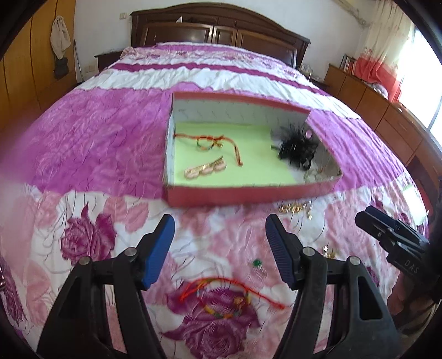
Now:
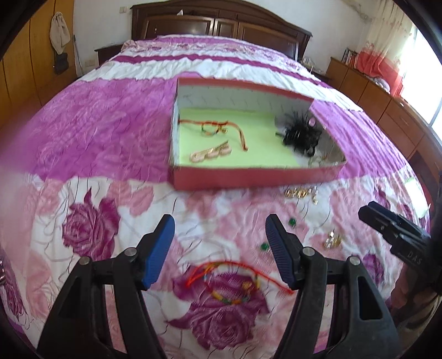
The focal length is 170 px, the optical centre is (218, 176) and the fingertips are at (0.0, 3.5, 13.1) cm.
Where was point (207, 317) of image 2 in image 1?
[199, 330]
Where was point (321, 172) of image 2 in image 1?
[317, 186]
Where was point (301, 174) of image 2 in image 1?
[295, 190]
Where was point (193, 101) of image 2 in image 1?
[188, 115]
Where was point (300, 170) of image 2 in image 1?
[294, 186]
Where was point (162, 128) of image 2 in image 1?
[158, 142]
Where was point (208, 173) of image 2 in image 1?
[202, 191]
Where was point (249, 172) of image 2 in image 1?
[243, 190]
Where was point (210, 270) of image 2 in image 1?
[202, 286]
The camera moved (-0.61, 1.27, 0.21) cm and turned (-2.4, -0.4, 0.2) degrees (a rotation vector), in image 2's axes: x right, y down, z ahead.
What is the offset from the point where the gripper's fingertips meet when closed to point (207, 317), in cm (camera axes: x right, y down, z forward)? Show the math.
Same point in image 1: (199, 330)
Lens distortion: too large to triangulate
Depth by eye ≈ 11.3 cm
Right of the camera ≈ -1.0 cm
Down from the camera ≈ 12.7 cm
Offset = (right, down, depth) - fingertips = (-1.0, 12.7, 11.3) - (0.0, 3.5, 13.1) = (-1.0, 9.2, -1.8) cm
Would closing now pinch that exact spot? no
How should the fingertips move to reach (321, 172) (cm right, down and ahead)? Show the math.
Same point in image 1: (317, 186)
Lens distortion: too large to triangulate
Depth by eye ≈ 21.8 cm
Right of the camera ≈ 15.4 cm
Down from the camera ≈ -0.5 cm
Offset = (right, down, depth) - fingertips = (15.4, -0.5, 21.8) - (0.0, 3.5, 13.1) = (15.4, -4.0, 8.7) cm
Would closing now pinch that exact spot? no
